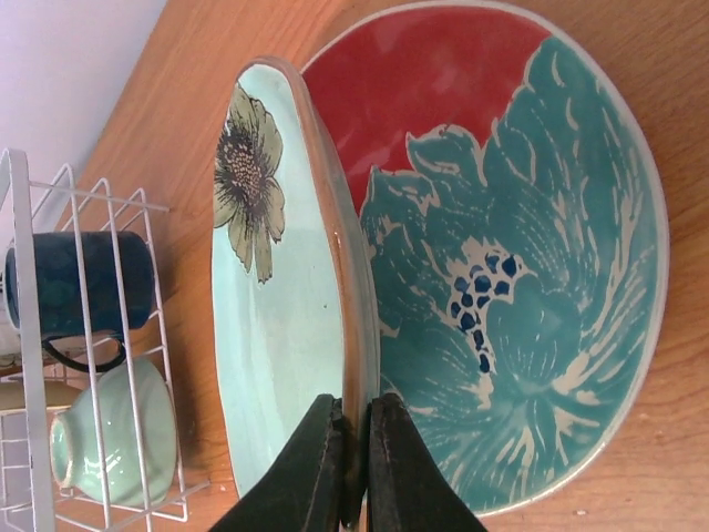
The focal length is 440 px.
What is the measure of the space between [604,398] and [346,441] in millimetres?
92

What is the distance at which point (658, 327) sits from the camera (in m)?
0.120

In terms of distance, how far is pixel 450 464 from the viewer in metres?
0.174

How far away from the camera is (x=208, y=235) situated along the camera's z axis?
343 mm

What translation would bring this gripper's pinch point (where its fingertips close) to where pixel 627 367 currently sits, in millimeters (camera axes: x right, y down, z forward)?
(79, -2, 30)

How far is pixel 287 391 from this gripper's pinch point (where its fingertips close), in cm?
9.1

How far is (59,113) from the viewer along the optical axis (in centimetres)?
48.2

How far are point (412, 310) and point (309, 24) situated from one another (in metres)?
0.184

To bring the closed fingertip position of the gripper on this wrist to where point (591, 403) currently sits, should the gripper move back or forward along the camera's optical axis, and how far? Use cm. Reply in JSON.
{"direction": "forward", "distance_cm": 4.0}

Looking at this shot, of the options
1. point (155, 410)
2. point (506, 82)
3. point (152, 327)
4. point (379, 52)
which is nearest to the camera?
point (506, 82)

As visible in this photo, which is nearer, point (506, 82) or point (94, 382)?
point (506, 82)

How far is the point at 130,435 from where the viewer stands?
1.028 ft

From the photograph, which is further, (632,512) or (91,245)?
(91,245)

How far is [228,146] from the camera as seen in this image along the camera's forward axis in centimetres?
19.9

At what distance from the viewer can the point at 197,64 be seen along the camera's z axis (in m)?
0.355

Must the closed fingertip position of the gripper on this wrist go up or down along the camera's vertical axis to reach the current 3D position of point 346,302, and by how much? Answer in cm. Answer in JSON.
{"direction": "up", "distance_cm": 2.5}

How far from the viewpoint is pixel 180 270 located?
1.240 feet

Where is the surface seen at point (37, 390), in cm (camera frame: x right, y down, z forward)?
(-19.7, 7.9, 26.6)

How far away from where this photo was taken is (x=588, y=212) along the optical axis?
0.141m

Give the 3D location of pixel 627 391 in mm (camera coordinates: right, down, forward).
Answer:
(80, 37, 125)

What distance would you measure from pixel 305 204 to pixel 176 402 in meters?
0.301

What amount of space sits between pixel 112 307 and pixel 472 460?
0.292 metres

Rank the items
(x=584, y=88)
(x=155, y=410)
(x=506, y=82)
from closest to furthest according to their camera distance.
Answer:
1. (x=584, y=88)
2. (x=506, y=82)
3. (x=155, y=410)

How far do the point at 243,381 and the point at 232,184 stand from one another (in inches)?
3.76

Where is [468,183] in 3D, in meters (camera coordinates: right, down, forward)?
(0.047, -0.033, 0.177)

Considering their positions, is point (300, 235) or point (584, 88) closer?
point (584, 88)

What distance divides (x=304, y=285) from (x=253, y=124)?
6.9cm
